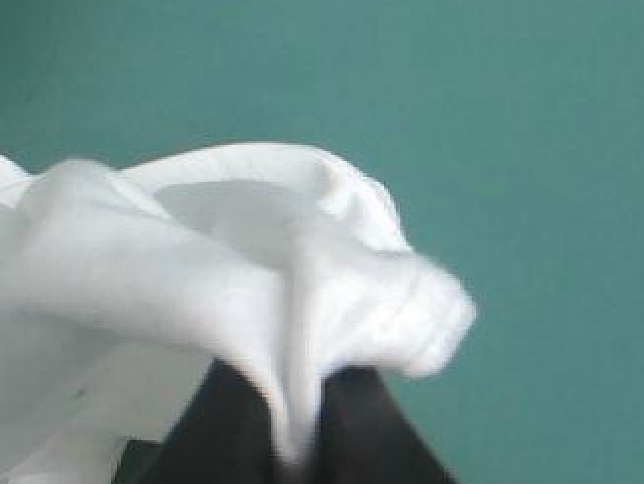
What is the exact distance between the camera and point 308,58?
0.952ft

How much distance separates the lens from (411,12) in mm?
298

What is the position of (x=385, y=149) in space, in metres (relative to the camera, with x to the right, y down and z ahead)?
(0.019, -0.028, 0.294)

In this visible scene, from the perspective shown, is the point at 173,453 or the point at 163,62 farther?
the point at 163,62

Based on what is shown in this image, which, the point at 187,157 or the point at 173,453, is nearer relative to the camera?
the point at 173,453

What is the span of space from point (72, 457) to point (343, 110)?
12.3 centimetres

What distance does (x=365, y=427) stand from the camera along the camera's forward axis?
9.7 cm

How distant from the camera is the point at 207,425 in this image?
0.10 m

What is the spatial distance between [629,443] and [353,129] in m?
0.13

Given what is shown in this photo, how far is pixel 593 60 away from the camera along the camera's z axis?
310 millimetres

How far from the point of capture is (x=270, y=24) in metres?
0.29

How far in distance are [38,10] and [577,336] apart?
7.36 inches

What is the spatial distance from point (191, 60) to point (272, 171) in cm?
4.2

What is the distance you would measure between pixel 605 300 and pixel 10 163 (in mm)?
181

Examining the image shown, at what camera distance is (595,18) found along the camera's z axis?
0.31 meters

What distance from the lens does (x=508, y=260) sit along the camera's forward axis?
0.30 meters

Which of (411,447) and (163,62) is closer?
(411,447)

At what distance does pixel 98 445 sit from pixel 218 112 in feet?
0.32

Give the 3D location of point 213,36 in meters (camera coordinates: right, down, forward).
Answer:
(-0.032, -0.061, 0.284)

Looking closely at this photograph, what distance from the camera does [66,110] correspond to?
27.3 cm

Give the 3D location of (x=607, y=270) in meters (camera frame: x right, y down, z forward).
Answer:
(0.088, 0.008, 0.308)
